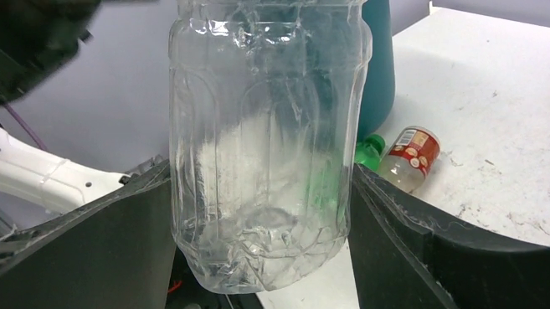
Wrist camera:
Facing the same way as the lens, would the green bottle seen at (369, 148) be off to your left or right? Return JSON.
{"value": "right"}
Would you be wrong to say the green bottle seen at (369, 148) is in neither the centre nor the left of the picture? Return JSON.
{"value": "no"}
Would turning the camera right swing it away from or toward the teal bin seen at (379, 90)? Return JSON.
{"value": "toward"}
